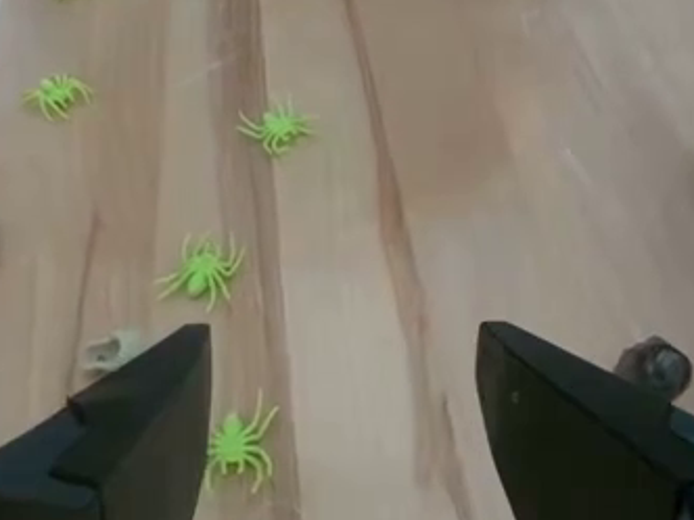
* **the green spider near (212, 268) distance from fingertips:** 13.9 cm
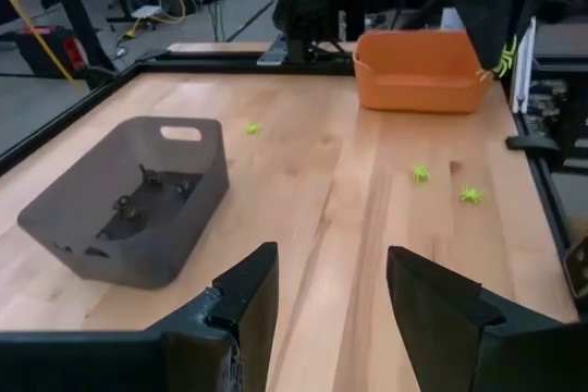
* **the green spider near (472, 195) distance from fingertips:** 34.4 cm
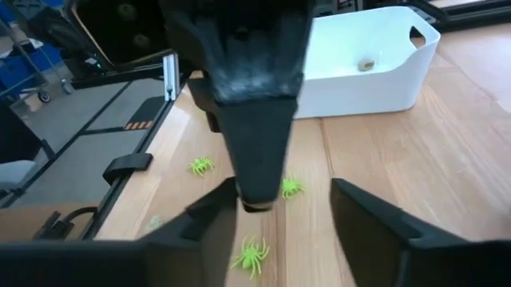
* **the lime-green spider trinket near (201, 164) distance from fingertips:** 20.2 cm
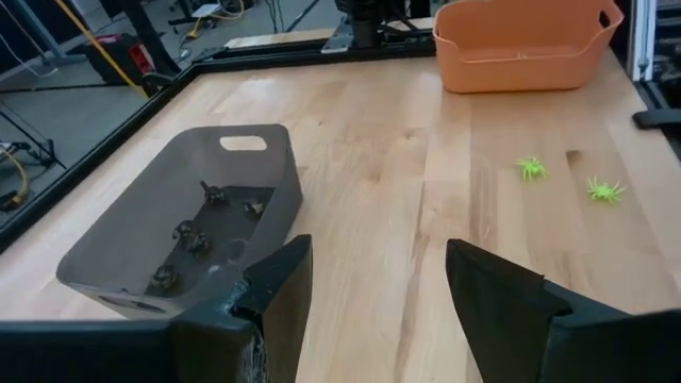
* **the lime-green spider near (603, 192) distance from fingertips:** 30.2 cm
